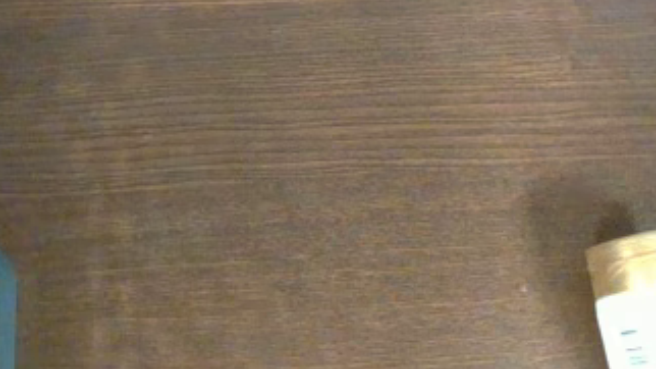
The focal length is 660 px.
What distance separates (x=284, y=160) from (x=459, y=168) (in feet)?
0.32

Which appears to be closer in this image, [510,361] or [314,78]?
[510,361]

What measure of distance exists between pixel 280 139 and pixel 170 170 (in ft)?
0.21

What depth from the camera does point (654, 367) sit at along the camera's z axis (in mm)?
288

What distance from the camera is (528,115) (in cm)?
36.9

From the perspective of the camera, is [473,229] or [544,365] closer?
[544,365]

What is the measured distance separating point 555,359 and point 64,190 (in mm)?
285

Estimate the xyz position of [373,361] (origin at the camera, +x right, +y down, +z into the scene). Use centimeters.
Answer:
(2.4, 9.3, 34.1)

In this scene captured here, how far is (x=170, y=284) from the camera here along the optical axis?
1.190ft

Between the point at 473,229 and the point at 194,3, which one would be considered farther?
the point at 194,3

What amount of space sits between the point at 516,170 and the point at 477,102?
0.04 m

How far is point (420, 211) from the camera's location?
360mm

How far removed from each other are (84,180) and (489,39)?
243 mm

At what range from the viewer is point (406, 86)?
0.38m

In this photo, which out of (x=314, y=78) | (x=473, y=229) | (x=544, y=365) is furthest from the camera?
(x=314, y=78)

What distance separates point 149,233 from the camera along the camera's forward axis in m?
0.37

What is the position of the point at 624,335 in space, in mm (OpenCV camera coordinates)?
(140, 71, 298)

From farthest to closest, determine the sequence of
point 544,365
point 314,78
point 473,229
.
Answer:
point 314,78, point 473,229, point 544,365

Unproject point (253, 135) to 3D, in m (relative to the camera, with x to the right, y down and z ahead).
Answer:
(-0.041, -0.027, 0.381)

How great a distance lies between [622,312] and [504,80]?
0.15 metres

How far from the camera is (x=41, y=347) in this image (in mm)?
360

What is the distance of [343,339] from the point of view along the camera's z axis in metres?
0.35

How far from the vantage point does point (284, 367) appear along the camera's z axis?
0.34 m
